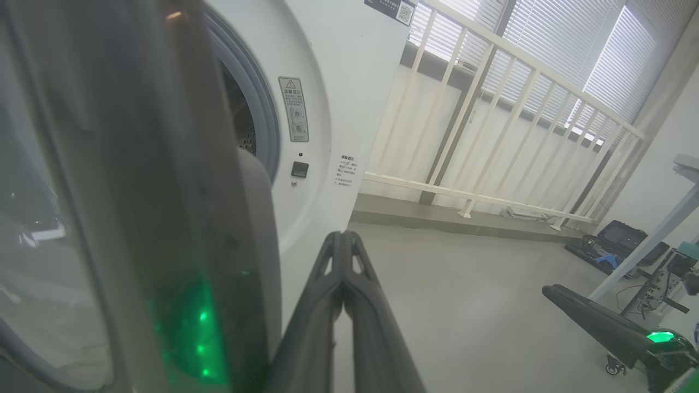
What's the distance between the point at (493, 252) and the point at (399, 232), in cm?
60 centimeters
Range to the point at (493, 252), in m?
1.56 meters
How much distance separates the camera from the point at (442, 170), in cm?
163 centimeters
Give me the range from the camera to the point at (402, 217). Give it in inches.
59 inches
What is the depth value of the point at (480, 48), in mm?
1343 millimeters
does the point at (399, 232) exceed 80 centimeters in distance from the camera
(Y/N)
Y
